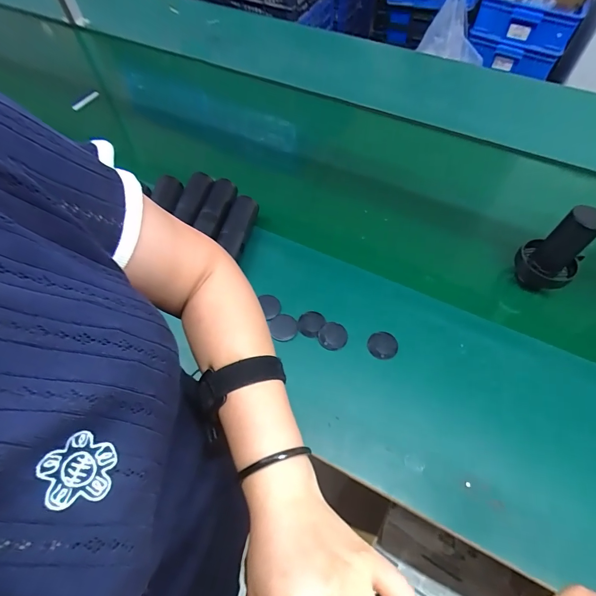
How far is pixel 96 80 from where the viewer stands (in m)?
1.414

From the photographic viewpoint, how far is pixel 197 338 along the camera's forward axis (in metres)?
0.312

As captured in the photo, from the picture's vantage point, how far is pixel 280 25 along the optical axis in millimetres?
1304

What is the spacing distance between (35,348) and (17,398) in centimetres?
2.4

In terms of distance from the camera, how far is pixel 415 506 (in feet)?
1.667

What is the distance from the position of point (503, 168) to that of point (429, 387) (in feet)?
2.433

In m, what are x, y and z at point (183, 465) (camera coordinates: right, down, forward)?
(-0.092, 0.135, 0.292)

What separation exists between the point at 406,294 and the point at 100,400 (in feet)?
1.901

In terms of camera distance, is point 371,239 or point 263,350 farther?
point 371,239

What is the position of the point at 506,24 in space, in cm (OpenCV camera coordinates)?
(94.3, -123.5, 164.0)

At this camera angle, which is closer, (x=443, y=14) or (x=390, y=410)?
(x=390, y=410)

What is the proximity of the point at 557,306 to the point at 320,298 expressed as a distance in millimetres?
884

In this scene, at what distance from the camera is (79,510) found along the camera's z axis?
0.177m

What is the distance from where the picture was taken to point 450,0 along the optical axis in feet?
4.459

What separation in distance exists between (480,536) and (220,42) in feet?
4.644

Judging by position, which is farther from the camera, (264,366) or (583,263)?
(583,263)

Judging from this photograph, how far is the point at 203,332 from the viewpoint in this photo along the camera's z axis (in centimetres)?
30.9

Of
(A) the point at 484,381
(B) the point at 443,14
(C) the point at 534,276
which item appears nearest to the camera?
(A) the point at 484,381

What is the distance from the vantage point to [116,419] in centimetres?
19.8

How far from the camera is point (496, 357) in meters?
0.614

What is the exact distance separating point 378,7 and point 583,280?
5.291 ft

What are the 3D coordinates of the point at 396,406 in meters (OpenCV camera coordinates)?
(0.158, 0.175, 0.583)

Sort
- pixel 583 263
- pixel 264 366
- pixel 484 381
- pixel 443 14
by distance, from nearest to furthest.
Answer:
pixel 264 366 < pixel 484 381 < pixel 583 263 < pixel 443 14
